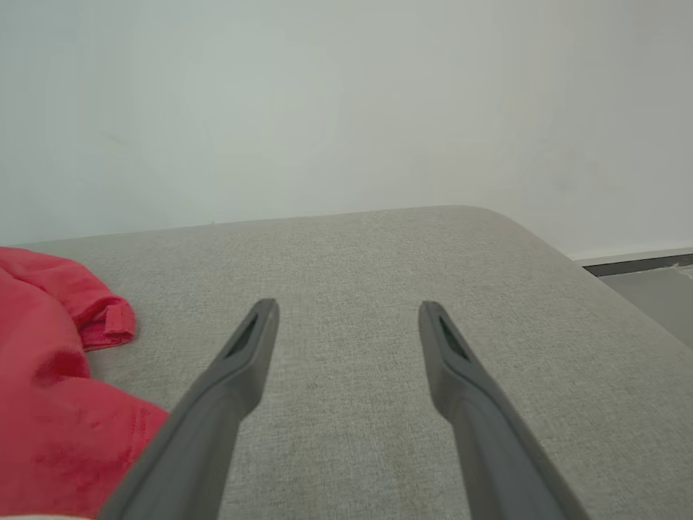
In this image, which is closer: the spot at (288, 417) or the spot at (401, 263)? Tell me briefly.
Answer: Should be the spot at (288, 417).
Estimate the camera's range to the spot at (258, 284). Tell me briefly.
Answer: About 30.5 cm from the camera.
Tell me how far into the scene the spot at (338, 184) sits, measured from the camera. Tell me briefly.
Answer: 70.7 cm, roughly.
